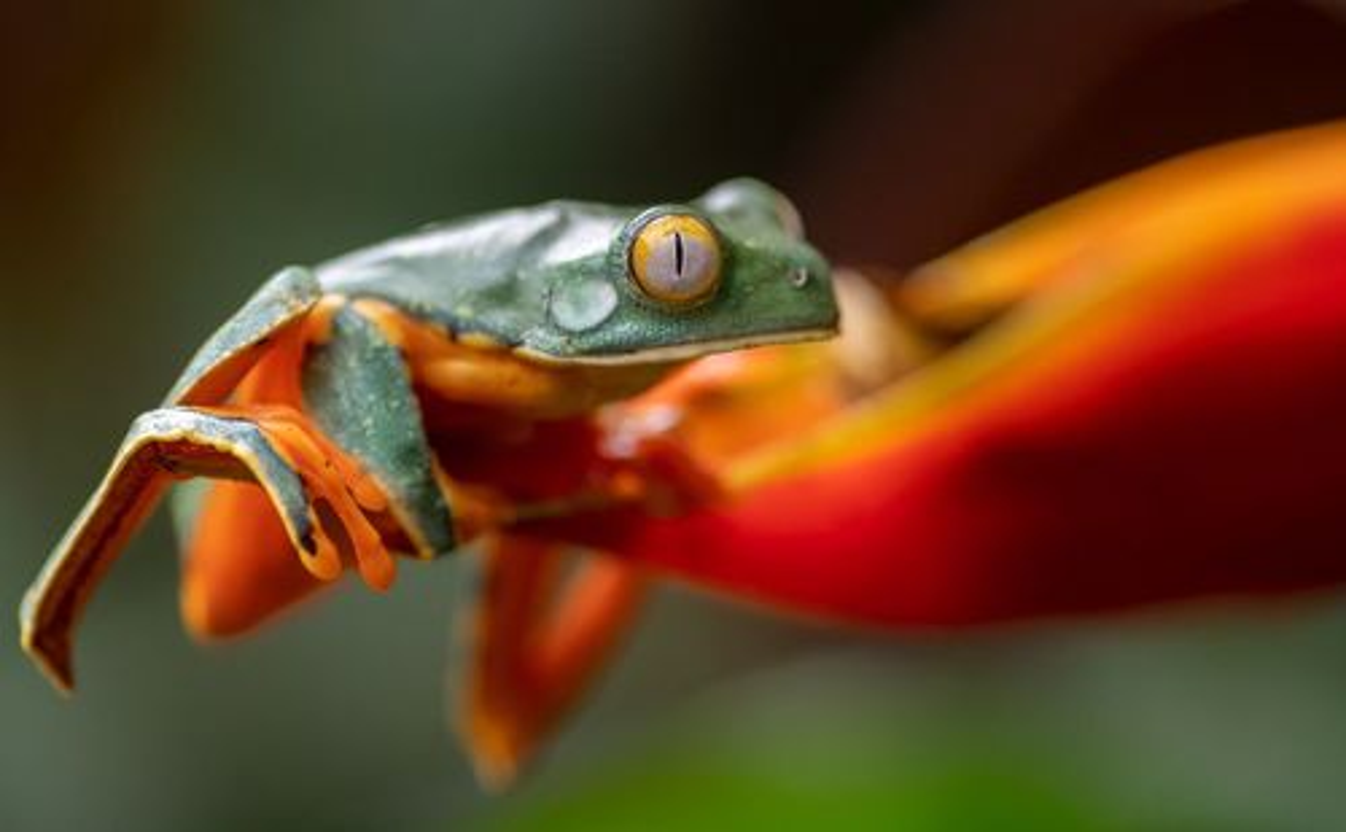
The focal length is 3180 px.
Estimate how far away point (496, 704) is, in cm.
29.7
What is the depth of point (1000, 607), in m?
0.280
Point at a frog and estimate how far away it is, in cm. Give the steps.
Position in the image: (432, 397)
Edge pixels: (20, 615), (803, 235)
Size in the image = sqrt((803 - 20)^2 + (615 - 235)^2) = 870 px
Real size: about 6.4 cm
Distance = focal length * real size / size in the image = 3180 * 6.4 / 870 = 23.4 cm
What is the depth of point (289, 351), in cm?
23.6
